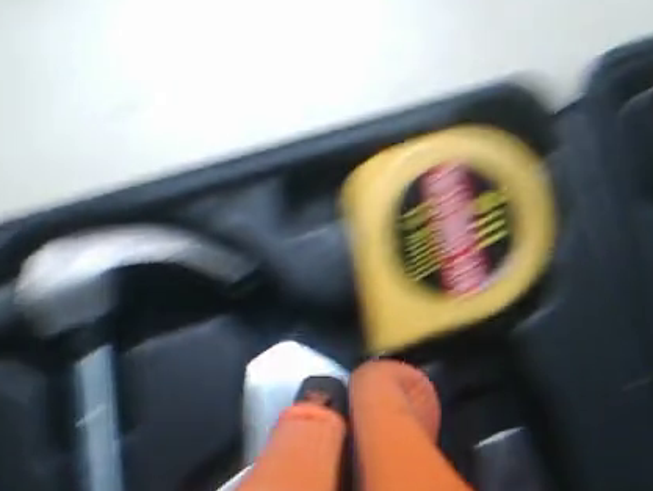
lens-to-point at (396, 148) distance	23.3 centimetres
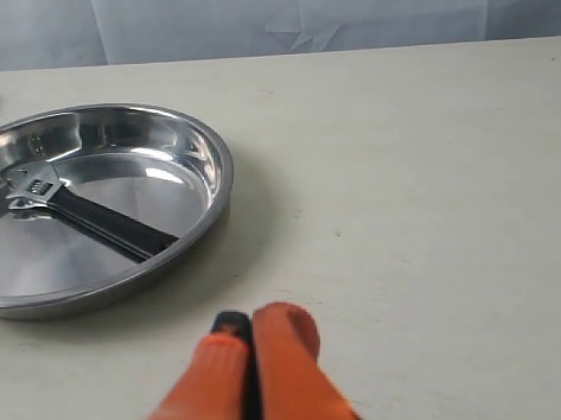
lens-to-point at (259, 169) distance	48.5 centimetres
